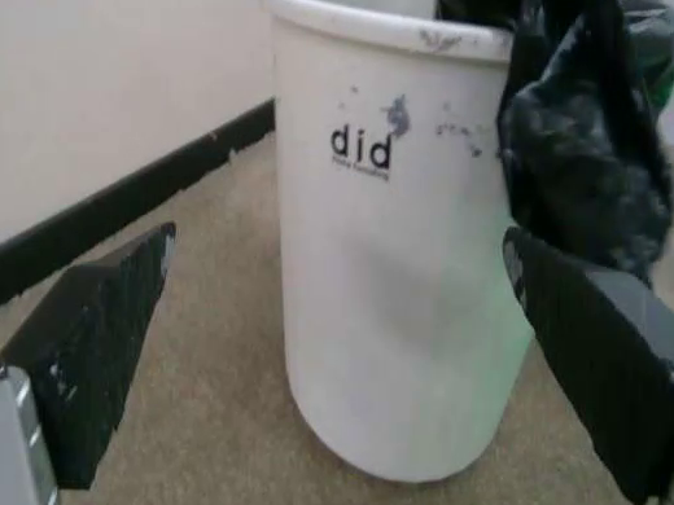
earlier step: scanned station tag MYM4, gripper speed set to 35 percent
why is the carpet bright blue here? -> it isn't blue, the carpet is a beige or tan colour.
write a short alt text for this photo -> a gripper's dark fingers in front of a white bin on carpet.
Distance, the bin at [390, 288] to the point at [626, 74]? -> Approximately 14.7 cm
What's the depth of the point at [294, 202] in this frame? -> Approximately 29.1 cm
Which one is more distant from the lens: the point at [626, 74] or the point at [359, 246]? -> The point at [359, 246]
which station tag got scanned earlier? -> MYM4
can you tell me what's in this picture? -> a scuffed white bin with a black plastic bag hanging over its rim stands on a beige carpet near a wall, with dark gripper fingers on either side.
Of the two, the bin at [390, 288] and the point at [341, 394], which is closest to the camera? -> The bin at [390, 288]
